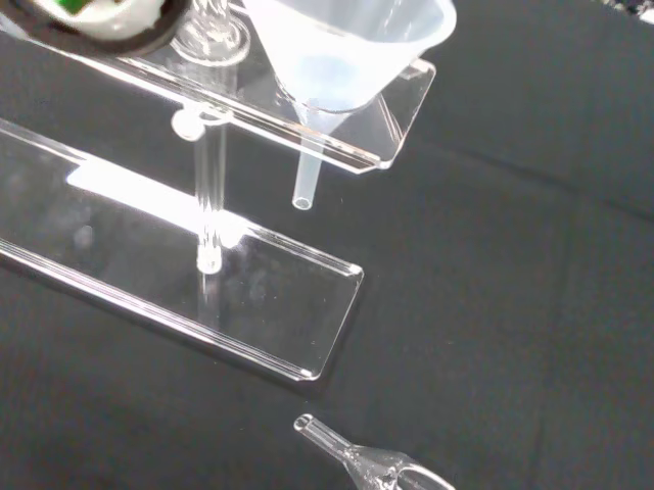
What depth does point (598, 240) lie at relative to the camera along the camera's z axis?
513 mm

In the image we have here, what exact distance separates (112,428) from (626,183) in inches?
18.36

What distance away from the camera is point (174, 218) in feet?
1.465

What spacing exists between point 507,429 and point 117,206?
30.4 centimetres

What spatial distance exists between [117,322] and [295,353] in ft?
0.374

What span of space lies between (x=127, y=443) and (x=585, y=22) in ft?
2.131

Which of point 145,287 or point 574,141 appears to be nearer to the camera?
point 145,287

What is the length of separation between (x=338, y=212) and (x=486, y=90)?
22.8 centimetres

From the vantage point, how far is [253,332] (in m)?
0.406

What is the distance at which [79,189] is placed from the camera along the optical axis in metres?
0.447

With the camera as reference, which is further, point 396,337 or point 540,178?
point 540,178

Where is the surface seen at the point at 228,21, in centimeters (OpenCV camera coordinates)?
(-4.4, -9.8, 27.5)

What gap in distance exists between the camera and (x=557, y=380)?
0.428 meters

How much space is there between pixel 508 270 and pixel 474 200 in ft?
0.228

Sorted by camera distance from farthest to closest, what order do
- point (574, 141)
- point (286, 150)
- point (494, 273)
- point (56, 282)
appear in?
point (574, 141), point (286, 150), point (494, 273), point (56, 282)

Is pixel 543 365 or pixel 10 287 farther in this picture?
pixel 543 365

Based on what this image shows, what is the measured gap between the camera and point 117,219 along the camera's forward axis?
0.437 metres

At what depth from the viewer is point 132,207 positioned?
17.54 inches

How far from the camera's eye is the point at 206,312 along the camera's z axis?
408 millimetres

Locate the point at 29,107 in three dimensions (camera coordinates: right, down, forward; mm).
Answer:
(-231, -107, 485)

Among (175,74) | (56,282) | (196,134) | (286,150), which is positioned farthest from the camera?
(286,150)

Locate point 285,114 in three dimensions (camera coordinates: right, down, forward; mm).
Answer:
(-19, -56, 264)

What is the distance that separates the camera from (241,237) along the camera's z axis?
448mm
